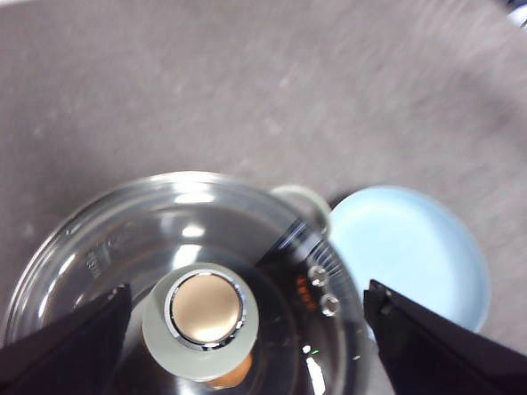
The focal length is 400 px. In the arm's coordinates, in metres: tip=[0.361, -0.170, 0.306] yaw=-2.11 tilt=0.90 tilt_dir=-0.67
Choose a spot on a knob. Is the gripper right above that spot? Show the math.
Knob: at (207, 310)
Going straight down, the gripper lands at: (217, 358)
Error right in the image ≈ -0.007 m
Error up in the image ≈ 0.024 m
Image right, in the arm's axes = (cos(yaw), sin(yaw)) = (cos(-2.11), sin(-2.11)) = (-0.513, -0.858)
Image up, in the arm's axes = (-sin(yaw), cos(yaw)) = (0.858, -0.513)
Move = error right · image right + error up · image up = -0.007 · (-0.513, -0.858) + 0.024 · (0.858, -0.513) = (0.024, -0.006) m
New position = tip + move = (0.361, -0.170) + (0.024, -0.006) = (0.385, -0.176) m
Length of the move = √(0.024² + (-0.006)²) = 0.025 m
Lined up (within 0.02 m)? 0.025 ≥ 0.02, so no
